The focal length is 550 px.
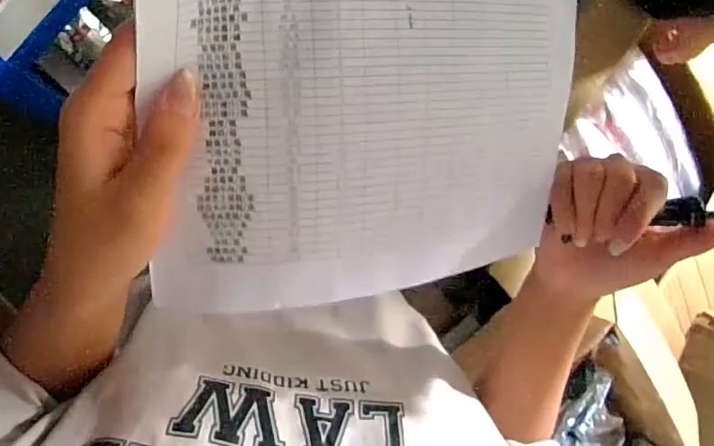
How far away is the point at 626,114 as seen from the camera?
3.090 ft

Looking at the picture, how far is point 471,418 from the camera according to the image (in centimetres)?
32.5

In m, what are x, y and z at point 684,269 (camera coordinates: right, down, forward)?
(0.678, 0.120, 0.978)

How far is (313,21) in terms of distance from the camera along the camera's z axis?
0.199 meters

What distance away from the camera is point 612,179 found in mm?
263

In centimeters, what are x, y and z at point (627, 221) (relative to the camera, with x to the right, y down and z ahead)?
(14.1, 0.5, 26.0)

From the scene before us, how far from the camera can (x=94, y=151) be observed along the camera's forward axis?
178 mm

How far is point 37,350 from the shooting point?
0.252m

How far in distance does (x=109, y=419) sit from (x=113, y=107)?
0.518ft

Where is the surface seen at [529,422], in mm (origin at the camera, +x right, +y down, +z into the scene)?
(131, 142, 367)

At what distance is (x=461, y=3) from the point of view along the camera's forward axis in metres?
0.217

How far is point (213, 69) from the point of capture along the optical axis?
0.643 feet

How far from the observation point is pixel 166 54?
18.0 cm
